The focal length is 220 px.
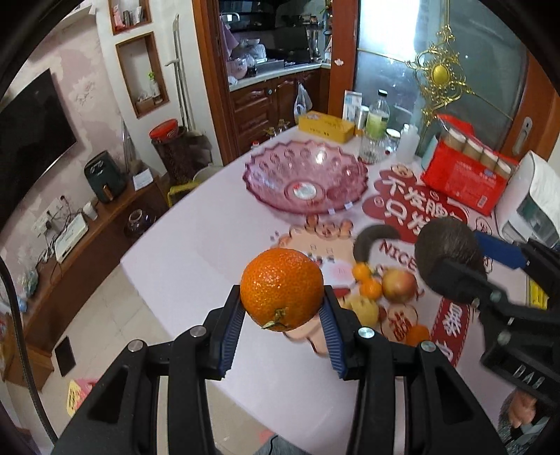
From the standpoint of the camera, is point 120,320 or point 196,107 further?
point 196,107

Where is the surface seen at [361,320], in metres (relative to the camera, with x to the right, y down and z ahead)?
(0.116, 0.116, 0.269)

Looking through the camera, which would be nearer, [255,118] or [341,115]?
[341,115]

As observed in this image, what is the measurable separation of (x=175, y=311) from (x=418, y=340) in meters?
0.421

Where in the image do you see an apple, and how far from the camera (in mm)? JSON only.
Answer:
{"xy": [399, 285], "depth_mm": 302}

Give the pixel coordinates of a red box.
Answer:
(466, 182)

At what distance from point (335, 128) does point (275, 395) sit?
71.9 centimetres

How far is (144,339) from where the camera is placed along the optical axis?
0.967 m

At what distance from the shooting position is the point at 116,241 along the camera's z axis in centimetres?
114.3

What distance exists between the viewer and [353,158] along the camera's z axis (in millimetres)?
482

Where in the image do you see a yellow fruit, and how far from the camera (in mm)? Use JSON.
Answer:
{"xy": [364, 308], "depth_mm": 277}

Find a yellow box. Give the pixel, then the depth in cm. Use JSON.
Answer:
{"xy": [326, 126], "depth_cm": 63.6}

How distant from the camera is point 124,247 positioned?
4.000 ft

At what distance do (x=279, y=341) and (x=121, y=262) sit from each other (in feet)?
1.300

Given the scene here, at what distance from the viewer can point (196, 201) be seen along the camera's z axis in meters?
0.506

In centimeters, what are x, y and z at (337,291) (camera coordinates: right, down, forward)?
(10.4, 9.5, 36.1)

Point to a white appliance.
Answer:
(532, 203)

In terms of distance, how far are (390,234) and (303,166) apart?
0.279 metres

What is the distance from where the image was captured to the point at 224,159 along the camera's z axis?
144.7cm

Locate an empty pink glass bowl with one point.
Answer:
(305, 175)

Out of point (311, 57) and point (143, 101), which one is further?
point (311, 57)

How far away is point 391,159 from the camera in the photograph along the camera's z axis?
1.963 ft

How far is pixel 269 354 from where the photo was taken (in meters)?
0.304
